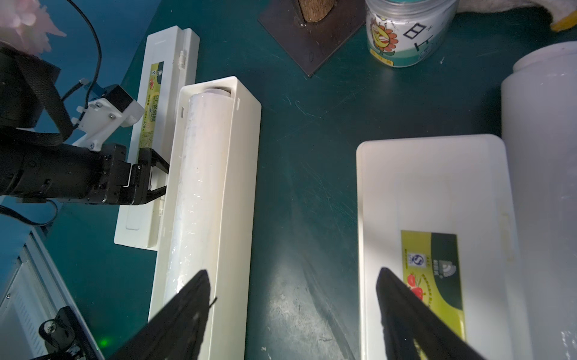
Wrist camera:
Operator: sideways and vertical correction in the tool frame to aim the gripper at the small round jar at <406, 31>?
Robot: To center the small round jar at <406, 31> on the tool axis, the gripper moves 4.2 inches right and 4.4 inches up.
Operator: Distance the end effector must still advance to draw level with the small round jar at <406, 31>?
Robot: That'd be 6.3 inches.
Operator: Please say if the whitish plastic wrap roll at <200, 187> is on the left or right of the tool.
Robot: Left.
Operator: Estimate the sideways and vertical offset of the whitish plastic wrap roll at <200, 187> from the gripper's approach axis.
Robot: Move the gripper 3.8 inches left and 1.0 inches down.
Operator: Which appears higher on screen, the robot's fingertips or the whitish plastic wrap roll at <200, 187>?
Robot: The whitish plastic wrap roll at <200, 187> is higher in the image.
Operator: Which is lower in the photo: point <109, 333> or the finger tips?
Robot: In the photo, point <109, 333> appears lower than the finger tips.
